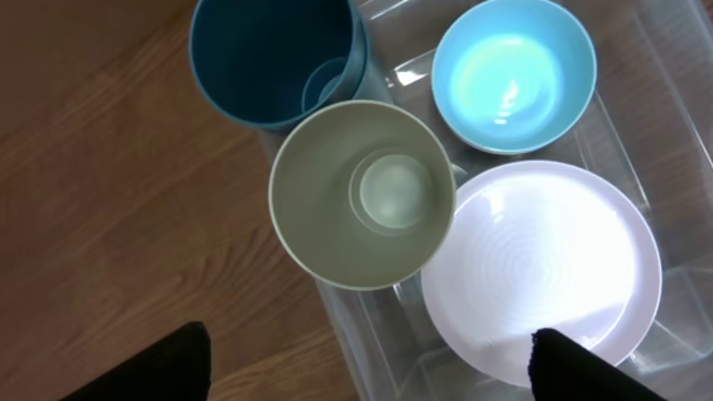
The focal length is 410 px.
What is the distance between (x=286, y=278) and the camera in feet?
1.401

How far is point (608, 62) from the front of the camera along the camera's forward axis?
325mm

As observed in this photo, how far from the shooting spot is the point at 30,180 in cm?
51.3

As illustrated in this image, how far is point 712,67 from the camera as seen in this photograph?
0.222m

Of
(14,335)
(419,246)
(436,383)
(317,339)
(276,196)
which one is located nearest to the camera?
(276,196)

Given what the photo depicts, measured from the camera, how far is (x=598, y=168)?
352mm

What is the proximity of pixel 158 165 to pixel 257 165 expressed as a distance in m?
0.121

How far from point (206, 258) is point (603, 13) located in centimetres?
43.4

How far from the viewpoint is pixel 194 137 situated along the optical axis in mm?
456

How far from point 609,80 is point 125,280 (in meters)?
0.534

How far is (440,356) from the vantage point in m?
0.386

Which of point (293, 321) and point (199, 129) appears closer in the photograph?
point (293, 321)

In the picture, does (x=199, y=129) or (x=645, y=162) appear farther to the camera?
(x=199, y=129)

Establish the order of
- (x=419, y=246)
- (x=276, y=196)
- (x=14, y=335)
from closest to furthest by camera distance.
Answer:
1. (x=276, y=196)
2. (x=419, y=246)
3. (x=14, y=335)

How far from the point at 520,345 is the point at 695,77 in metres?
0.237

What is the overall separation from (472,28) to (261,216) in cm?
27.1

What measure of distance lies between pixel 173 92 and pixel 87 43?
0.094 m

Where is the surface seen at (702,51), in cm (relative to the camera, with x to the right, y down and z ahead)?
(19.9, -8.6, 22.4)

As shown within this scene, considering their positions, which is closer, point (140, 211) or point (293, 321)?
point (293, 321)

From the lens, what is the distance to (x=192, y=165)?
45.7 centimetres

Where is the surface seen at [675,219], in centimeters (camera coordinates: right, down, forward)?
(27.0, 1.6, 33.2)

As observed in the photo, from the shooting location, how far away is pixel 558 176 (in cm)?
32.5

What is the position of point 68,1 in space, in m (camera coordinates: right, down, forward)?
(-0.264, -0.183, 0.384)
